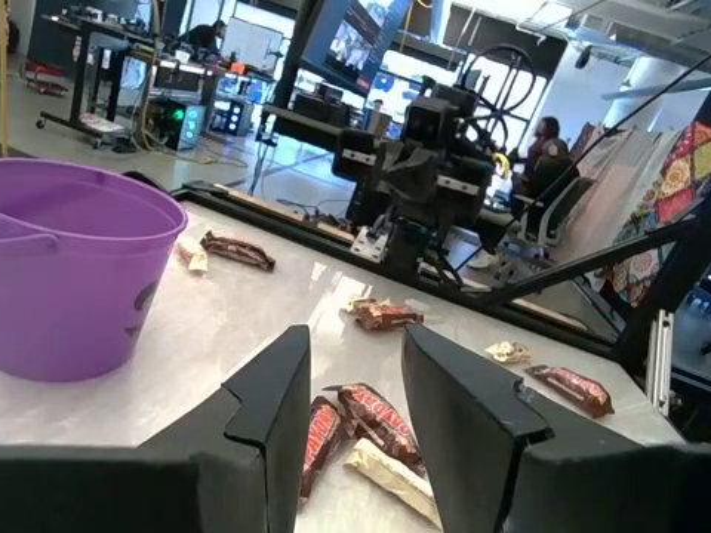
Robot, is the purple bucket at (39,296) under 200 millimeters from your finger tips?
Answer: No
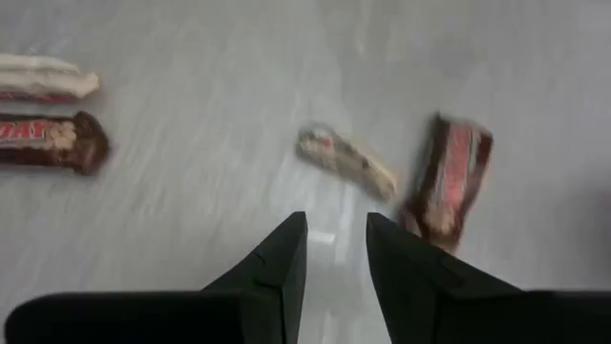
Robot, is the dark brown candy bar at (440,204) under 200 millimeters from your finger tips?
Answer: Yes
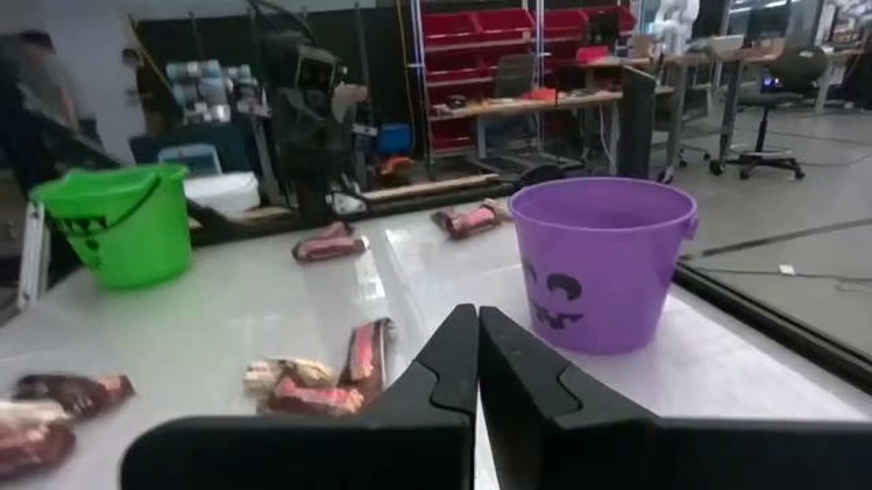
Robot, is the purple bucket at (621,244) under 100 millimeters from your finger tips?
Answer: No
